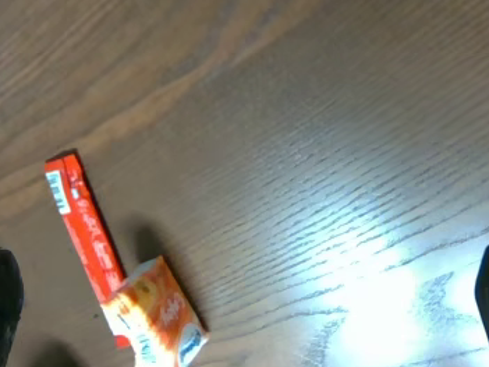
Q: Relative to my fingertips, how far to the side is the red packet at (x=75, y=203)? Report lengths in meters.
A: About 0.125 meters to the left.
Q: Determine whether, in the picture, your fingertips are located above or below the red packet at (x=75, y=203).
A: In the picture, the fingertips are below the red packet at (x=75, y=203).
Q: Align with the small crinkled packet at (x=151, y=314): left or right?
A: That's left.
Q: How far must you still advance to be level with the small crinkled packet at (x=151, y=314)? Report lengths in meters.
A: 0.145 meters more.
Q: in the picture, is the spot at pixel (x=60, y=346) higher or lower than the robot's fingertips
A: In the picture, the spot at pixel (x=60, y=346) appears lower than the robot's fingertips.
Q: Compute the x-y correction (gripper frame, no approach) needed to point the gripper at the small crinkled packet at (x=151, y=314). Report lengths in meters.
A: Go 0.060 meters to the left and 0.166 meters down.
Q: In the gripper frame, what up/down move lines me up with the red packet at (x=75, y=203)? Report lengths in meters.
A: The up/down offset of the red packet at (x=75, y=203) from the tool axis, in the gripper frame, is 0.123 meters down.
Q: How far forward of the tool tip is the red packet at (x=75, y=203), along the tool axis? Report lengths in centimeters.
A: Roughly 21.0 centimeters.
